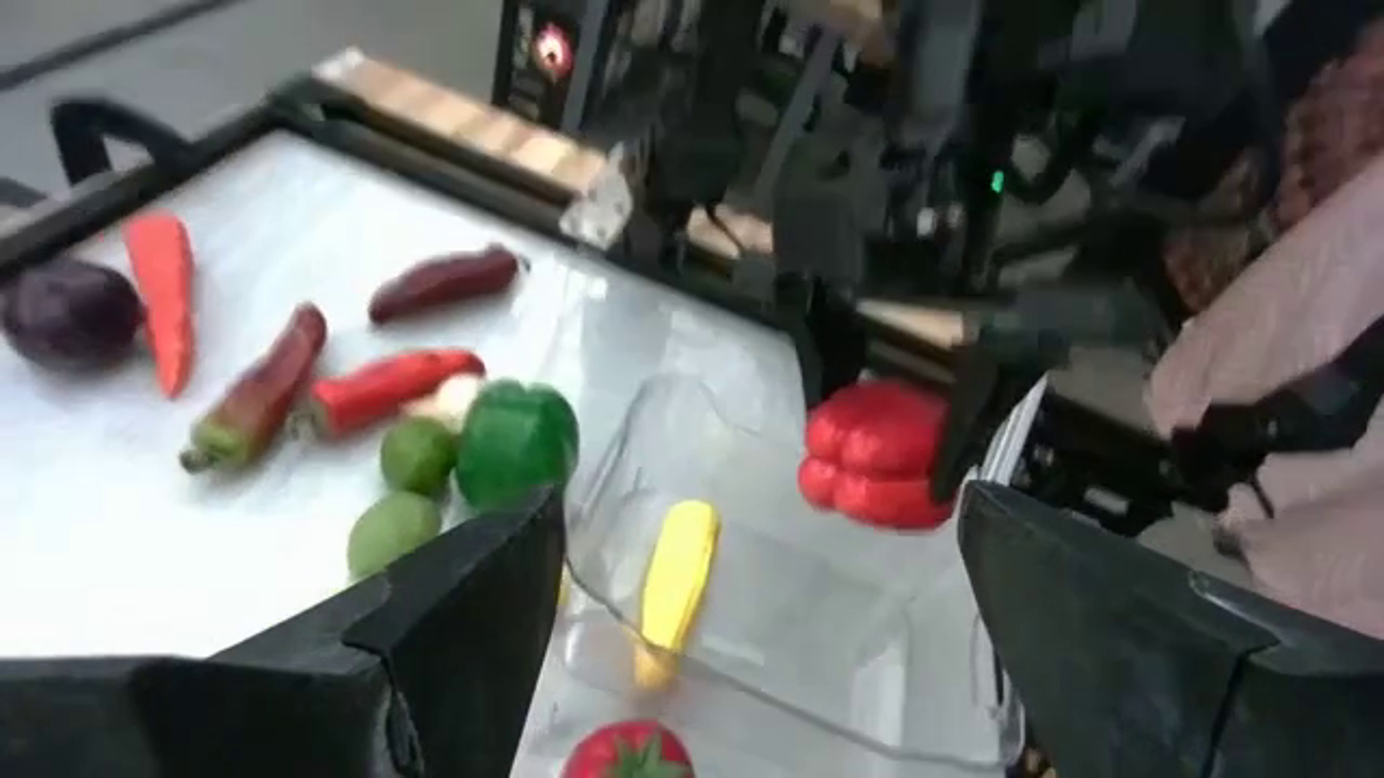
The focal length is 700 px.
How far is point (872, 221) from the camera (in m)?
0.26
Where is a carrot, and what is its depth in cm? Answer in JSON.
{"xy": [156, 234], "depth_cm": 48.5}
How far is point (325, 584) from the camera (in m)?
0.40
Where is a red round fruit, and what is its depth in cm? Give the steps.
Position in the image: (632, 748)
Opposite edges: (576, 748), (684, 748)
Span in pixels = 684 - 576 = 108 px
Actual span ≈ 5.2 cm
Distance = focal length · actual span / span in pixels = 700 · 5.2 / 108 = 33.7 cm
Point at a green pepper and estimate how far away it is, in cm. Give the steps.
Position in the image: (515, 441)
Opposite edges: (459, 446), (578, 446)
Span in pixels = 578 - 459 = 119 px
Actual span ≈ 7.1 cm
Distance = focal length · actual span / span in pixels = 700 · 7.1 / 119 = 41.8 cm
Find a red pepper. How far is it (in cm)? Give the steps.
Position in the image: (353, 400)
Opposite edges: (309, 416), (470, 352)
Span in pixels = √((470 - 309)² + (416 - 352)²) = 173 px
Actual span ≈ 11.4 cm
Distance = focal length · actual span / span in pixels = 700 · 11.4 / 173 = 46.1 cm
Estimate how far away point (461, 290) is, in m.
0.56
